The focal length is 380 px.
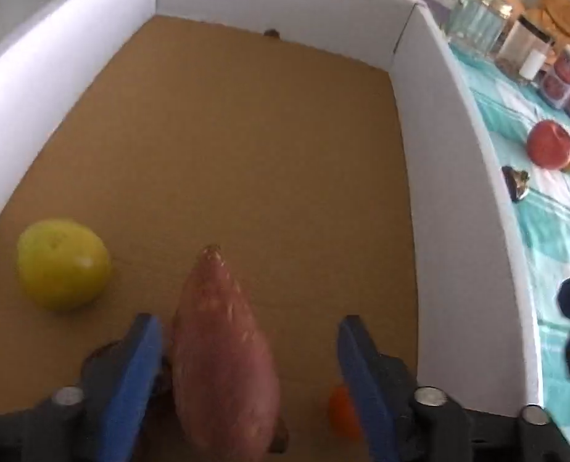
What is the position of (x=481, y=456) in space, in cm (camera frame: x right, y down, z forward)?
(4.6, 5.1, 6.8)

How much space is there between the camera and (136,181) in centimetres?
24.4

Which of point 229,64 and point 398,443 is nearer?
point 398,443

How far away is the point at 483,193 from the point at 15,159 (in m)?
0.29

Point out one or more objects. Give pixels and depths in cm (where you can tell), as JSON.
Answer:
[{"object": "small orange", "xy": [342, 412], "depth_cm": 17.9}, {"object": "reddish tapered sweet potato", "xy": [226, 358]}, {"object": "yellow round fruit", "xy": [64, 263], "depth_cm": 16.1}]

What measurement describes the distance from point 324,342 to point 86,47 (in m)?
0.29

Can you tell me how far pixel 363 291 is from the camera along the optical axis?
246 mm

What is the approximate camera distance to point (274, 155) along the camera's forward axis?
0.29m

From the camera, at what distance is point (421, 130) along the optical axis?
0.992ft

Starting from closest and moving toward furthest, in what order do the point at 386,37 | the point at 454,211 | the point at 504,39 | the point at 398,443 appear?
1. the point at 398,443
2. the point at 454,211
3. the point at 386,37
4. the point at 504,39

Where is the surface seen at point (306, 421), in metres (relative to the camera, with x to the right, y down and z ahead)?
(0.014, 0.105, 0.191)

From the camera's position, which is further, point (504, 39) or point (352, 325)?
point (504, 39)

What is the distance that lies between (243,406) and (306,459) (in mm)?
93

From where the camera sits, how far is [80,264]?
0.17 metres

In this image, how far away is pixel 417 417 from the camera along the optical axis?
75 millimetres

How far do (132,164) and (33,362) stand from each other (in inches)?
5.93

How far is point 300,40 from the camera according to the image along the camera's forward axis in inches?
15.70

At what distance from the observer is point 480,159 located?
0.21 m
